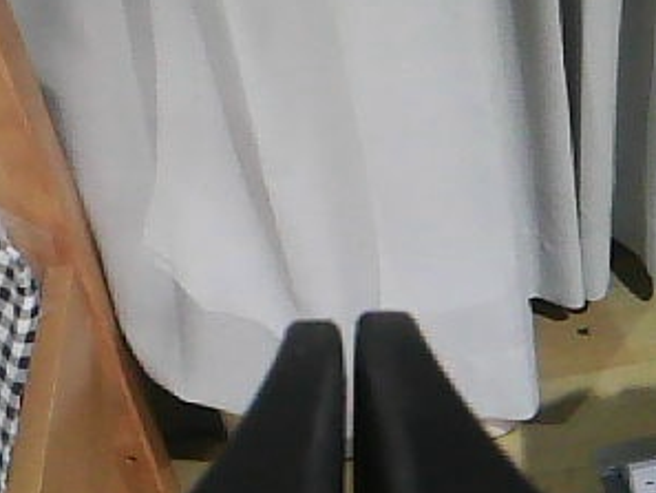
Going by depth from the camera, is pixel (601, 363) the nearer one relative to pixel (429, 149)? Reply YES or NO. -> NO
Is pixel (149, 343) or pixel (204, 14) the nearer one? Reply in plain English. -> The closer one is pixel (204, 14).
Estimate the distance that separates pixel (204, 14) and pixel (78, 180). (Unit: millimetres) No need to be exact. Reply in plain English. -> Looks like 199 mm.
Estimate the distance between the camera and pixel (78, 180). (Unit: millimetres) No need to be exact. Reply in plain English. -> Pixel (78, 180) sits about 984 mm away.
